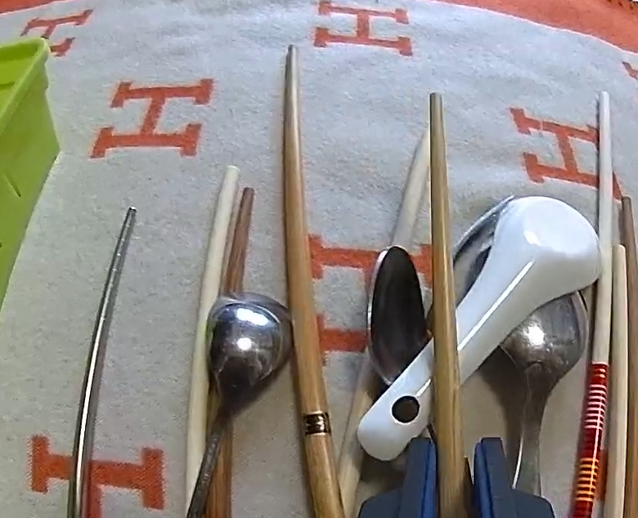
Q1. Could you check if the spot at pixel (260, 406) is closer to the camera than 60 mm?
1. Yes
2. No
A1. 2.

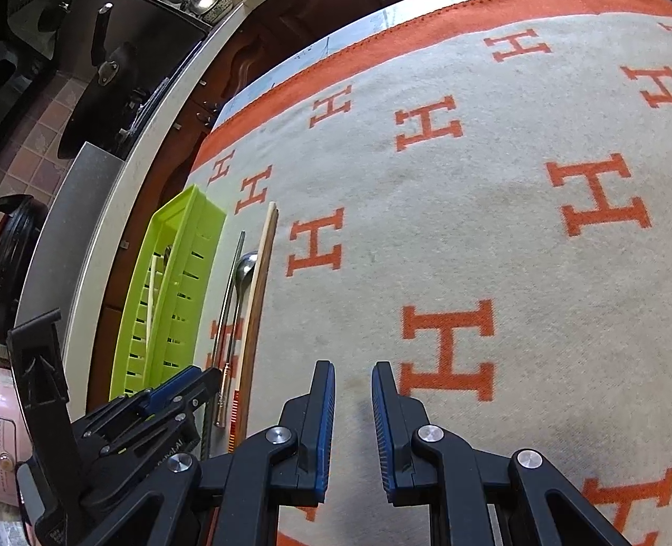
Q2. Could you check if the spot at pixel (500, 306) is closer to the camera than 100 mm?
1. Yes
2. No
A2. 2.

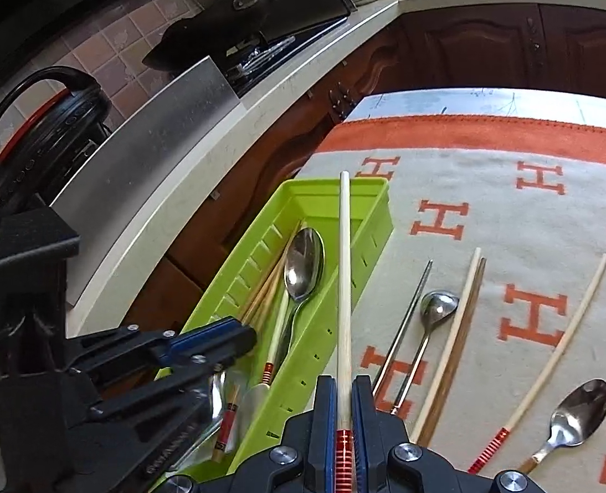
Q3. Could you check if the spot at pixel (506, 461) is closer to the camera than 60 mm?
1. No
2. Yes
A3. 1.

